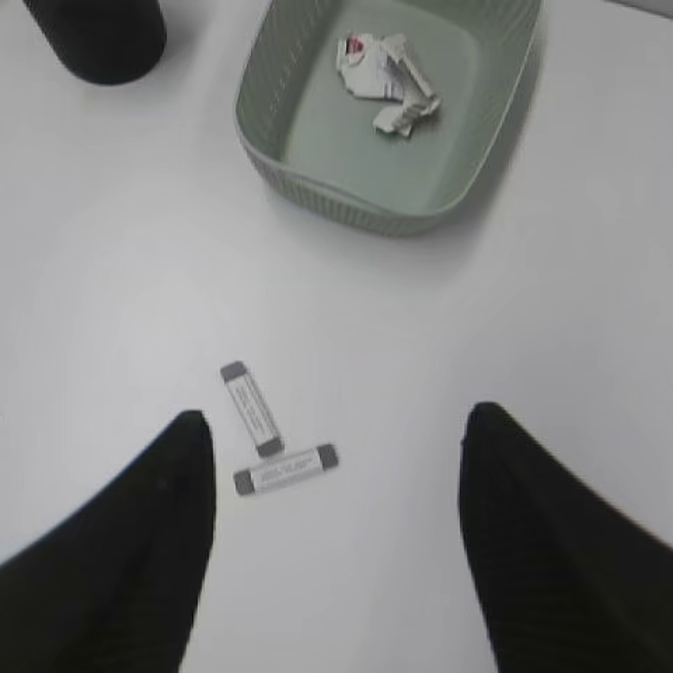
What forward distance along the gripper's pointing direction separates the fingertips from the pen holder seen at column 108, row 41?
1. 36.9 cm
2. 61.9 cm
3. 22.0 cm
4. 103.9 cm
1
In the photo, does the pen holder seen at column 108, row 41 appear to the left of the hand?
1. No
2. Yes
2
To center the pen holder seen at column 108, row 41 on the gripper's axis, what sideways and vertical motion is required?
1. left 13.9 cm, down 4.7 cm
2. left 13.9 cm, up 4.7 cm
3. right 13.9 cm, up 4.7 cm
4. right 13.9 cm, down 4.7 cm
2
